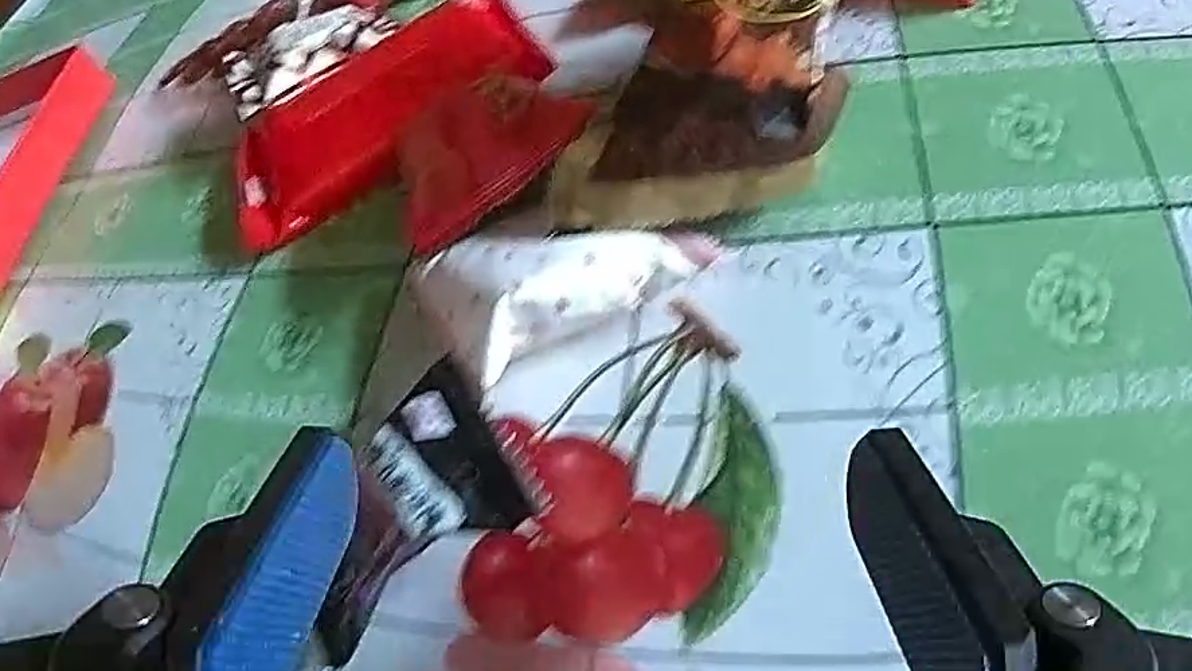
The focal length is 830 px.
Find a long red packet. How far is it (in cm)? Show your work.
Pixel: (323, 143)
Edge pixels: (236, 202), (519, 22)
Size in the image = sqrt((519 - 236)^2 + (202 - 22)^2) = 335 px
Physical size ≈ 10.7 cm
Depth = focal length * physical size / size in the image = 830 * 10.7 / 335 = 26.5 cm
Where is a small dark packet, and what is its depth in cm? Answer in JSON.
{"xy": [434, 471], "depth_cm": 15.3}
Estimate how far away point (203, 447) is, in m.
0.201
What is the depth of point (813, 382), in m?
0.163
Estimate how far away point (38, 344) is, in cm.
25.4
